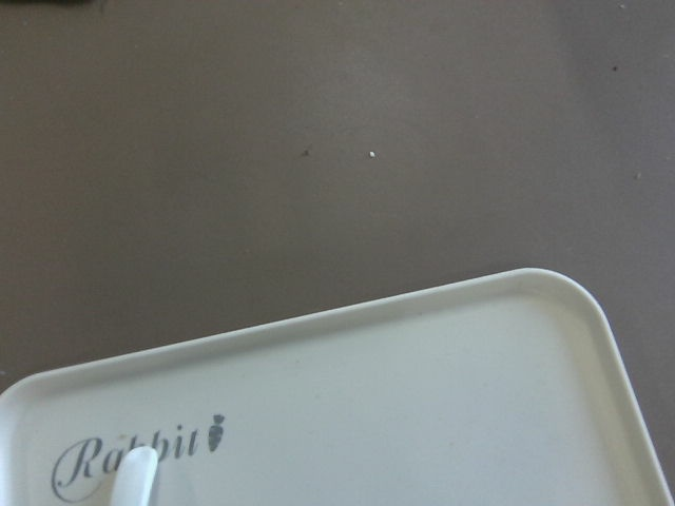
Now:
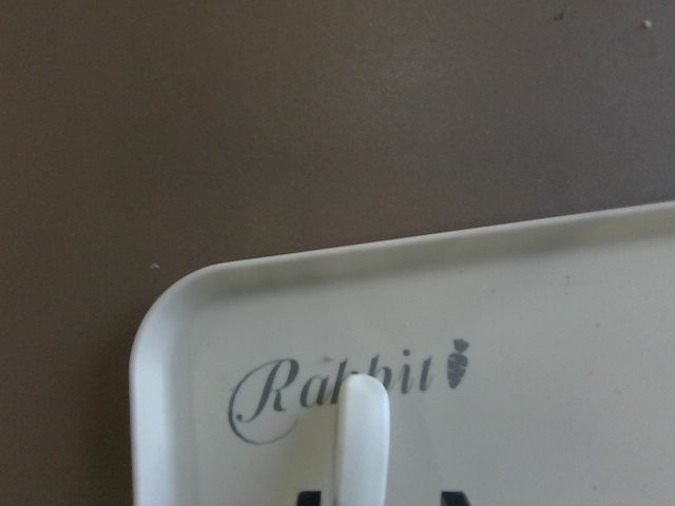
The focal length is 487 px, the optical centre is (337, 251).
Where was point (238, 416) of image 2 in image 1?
[59, 483]
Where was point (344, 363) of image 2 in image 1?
[135, 438]
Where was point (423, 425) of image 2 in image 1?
[189, 481]
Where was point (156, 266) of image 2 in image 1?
[3, 373]
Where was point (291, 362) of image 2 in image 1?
[97, 440]
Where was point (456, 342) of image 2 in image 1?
[215, 416]
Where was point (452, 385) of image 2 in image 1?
[212, 449]
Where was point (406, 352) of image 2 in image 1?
[179, 427]
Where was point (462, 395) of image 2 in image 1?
[218, 457]
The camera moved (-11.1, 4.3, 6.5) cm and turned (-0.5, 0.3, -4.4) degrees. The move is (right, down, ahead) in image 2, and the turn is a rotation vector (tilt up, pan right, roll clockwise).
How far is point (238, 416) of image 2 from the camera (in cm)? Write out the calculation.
In image 1: (59, 483)
Lens distortion: small
Without the rotation = (59, 483) rotated by (0.5, -0.3, 4.4) degrees = (40, 456)
Disparity in x = 40 - 238 = -198 px
Pixels from centre = 40 - 337 = -297 px
Depth = (focal length · move right - pixels from centre · move ahead) / disparity = (487 · (-11.1) - (-297) · 6.5) / (-198) = (-5405.7 - (-1930.5)) / (-198) = -3475.2 / (-198) = 17.6 cm
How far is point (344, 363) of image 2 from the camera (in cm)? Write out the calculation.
In image 1: (135, 438)
Lens distortion: small
Without the rotation = (135, 438) rotated by (0.5, -0.3, 4.4) degrees = (119, 417)
Disparity in x = 119 - 344 = -225 px
Pixels from centre = 119 - 337 = -218 px
Depth = (focal length · move right - pixels from centre · move ahead) / disparity = (487 · (-11.1) - (-218) · 6.5) / (-225) = (-5405.7 - (-1417)) / (-225) = -3988.7 / (-225) = 17.7 cm
